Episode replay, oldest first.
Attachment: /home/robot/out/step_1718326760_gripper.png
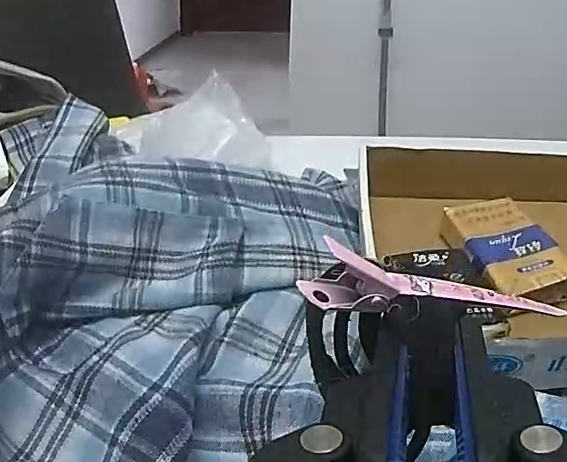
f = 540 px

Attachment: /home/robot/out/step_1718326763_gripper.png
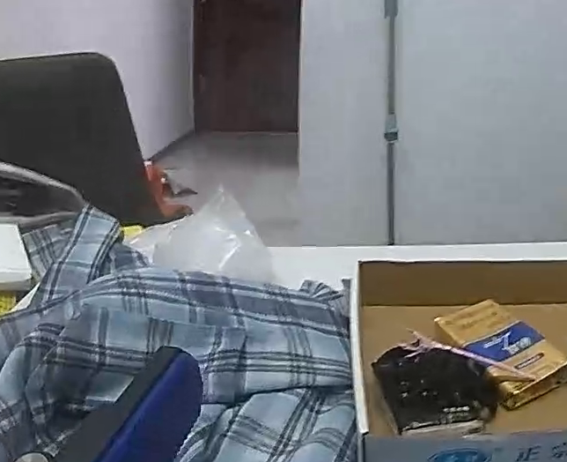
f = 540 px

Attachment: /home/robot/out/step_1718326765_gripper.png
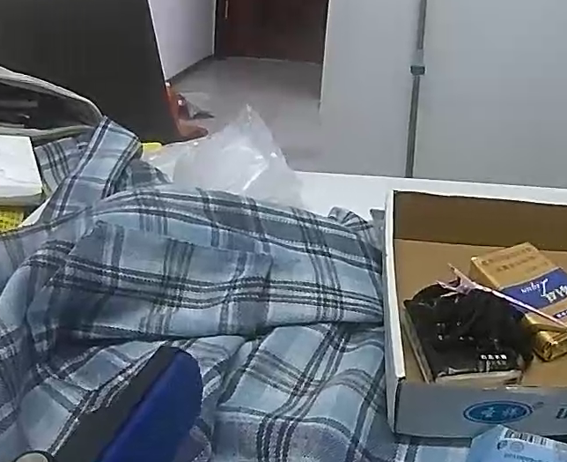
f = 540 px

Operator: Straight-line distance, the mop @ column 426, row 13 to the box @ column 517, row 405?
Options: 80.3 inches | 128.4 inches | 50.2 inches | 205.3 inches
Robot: 50.2 inches
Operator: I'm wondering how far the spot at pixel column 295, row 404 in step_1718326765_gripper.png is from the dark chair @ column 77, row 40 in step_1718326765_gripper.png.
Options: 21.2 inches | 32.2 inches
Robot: 32.2 inches
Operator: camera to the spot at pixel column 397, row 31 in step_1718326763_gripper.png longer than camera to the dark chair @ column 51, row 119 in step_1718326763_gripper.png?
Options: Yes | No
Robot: Yes
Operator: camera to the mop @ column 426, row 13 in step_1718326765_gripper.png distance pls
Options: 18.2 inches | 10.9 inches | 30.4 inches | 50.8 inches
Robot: 50.8 inches
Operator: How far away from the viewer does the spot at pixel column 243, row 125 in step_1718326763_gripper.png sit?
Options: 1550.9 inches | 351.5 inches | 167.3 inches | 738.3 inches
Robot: 167.3 inches
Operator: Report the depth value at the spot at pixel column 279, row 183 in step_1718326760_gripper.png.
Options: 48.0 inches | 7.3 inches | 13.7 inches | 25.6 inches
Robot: 13.7 inches
